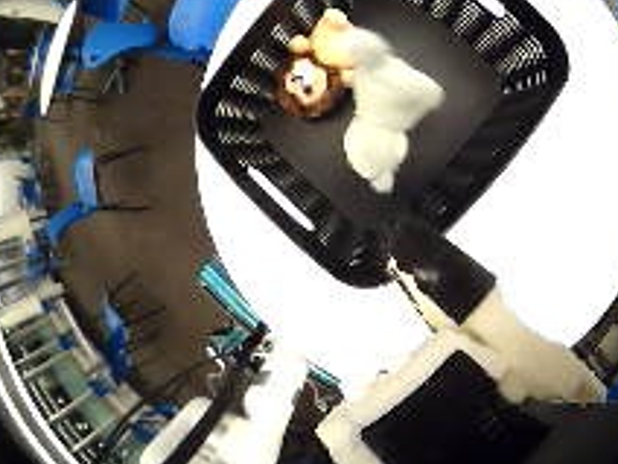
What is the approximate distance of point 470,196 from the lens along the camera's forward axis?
16.8cm

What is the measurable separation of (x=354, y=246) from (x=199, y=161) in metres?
0.344

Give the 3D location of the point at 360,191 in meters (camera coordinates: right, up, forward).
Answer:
(0.076, 0.059, 0.321)

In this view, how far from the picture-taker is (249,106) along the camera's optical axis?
289 mm

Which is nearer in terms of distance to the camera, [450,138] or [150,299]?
[450,138]

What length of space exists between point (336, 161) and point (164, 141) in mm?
1848

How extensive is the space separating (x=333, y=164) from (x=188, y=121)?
1635mm

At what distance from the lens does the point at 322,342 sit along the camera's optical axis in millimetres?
447

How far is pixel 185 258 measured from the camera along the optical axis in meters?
1.792

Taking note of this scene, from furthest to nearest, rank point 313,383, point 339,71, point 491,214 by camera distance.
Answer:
point 313,383
point 491,214
point 339,71

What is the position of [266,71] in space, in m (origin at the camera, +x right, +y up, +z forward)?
(-0.062, 0.215, 0.249)

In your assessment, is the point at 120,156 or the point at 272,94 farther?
the point at 120,156

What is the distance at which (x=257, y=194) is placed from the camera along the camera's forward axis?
240 mm

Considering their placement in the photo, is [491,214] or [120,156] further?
[120,156]

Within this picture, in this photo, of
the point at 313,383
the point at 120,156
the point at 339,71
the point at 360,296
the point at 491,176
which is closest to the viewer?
the point at 491,176

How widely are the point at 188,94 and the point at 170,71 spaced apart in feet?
1.204

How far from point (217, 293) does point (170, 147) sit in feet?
5.007

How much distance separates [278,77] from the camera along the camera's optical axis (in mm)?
263

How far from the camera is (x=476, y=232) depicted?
0.956 ft

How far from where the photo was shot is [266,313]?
467 millimetres

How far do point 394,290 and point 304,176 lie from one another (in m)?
0.244

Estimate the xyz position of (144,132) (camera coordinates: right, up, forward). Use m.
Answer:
(-1.524, 0.811, 1.598)

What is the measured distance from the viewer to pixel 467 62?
0.211 m
